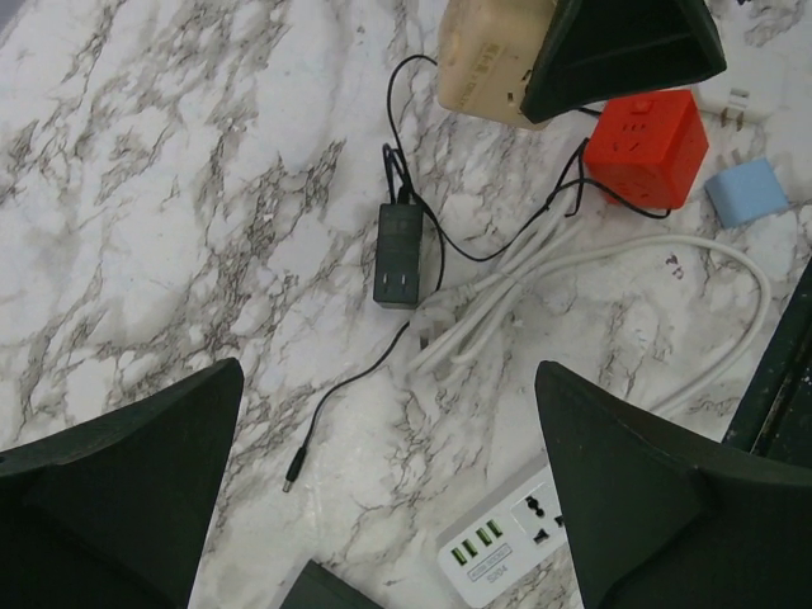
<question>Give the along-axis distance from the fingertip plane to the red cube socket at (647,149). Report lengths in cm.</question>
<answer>21.3</answer>
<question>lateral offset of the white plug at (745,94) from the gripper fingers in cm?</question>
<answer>right 27.6</answer>
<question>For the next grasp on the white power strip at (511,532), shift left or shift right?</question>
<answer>right</answer>
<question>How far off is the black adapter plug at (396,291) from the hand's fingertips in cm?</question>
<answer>21.0</answer>
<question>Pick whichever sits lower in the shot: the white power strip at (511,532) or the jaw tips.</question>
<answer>the white power strip at (511,532)</answer>
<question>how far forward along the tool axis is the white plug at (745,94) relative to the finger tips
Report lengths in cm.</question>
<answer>30.4</answer>
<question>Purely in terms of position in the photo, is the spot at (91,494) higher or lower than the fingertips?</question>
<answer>lower</answer>
